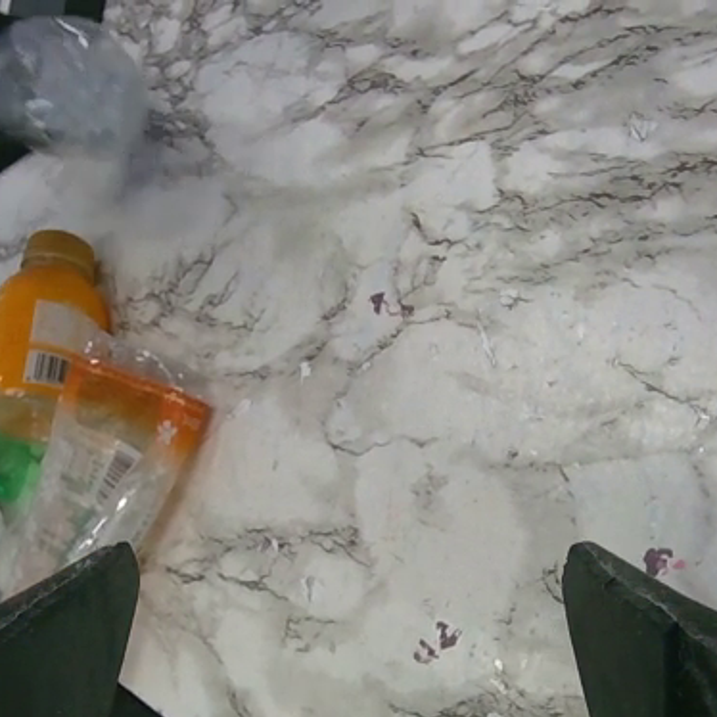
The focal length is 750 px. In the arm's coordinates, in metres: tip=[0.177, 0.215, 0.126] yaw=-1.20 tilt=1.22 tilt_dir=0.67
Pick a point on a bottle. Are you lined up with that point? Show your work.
Bottle: at (45, 315)
Going straight down, the gripper lands at: (592, 593)
Offset right in the image: about -0.267 m
Offset up in the image: about 0.160 m
Image right, in the arm's axes = (cos(yaw), sin(yaw)) = (cos(-1.20), sin(-1.20)) = (0.362, -0.932)
Image up, in the arm's axes = (-sin(yaw), cos(yaw)) = (0.932, 0.362)
Move = offset right * image right + offset up * image up = -0.267 * (0.362, -0.932) + 0.160 * (0.932, 0.362) = (0.052, 0.307) m
Target = tip + move = (0.177, 0.215) + (0.052, 0.307) = (0.229, 0.522) m
Distance to move = sqrt(0.052^2 + 0.307^2) = 0.311 m
Lined up (within 0.02 m)? 0.311 >= 0.02, so no
